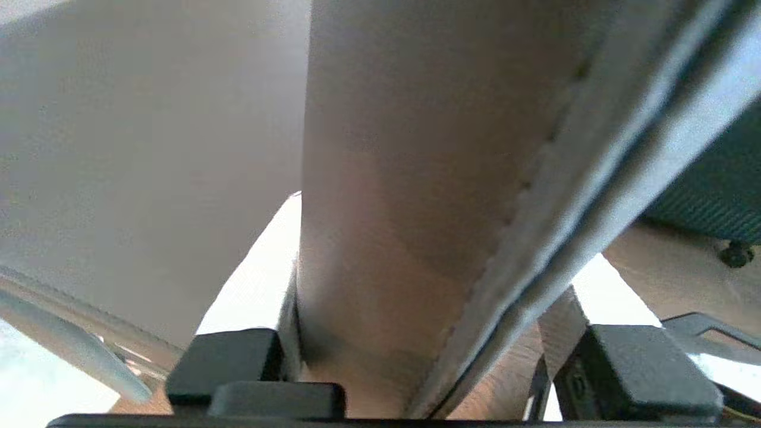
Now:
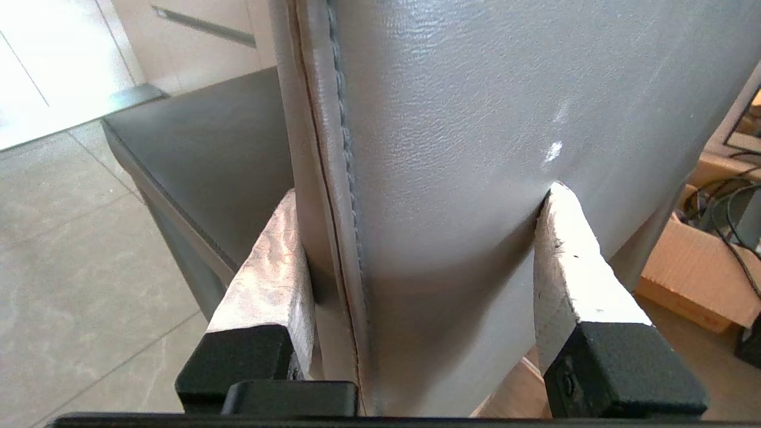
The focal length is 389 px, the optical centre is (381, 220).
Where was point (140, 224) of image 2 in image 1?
out of view
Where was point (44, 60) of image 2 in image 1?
out of view
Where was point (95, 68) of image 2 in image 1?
out of view
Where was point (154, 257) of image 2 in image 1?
out of view
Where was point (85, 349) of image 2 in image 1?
out of view
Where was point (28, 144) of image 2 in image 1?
out of view
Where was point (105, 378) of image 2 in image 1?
out of view
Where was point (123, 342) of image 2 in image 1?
out of view
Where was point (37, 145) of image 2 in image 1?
out of view
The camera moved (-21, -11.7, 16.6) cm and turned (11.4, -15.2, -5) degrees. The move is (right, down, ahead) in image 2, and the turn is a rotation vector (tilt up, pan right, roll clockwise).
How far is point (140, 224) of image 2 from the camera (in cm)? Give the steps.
Match in image 1: out of view, so can't triangulate
Depth ≈ 113.2 cm
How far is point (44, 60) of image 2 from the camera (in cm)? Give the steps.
Match in image 1: out of view, so can't triangulate
Depth ≈ 142.0 cm
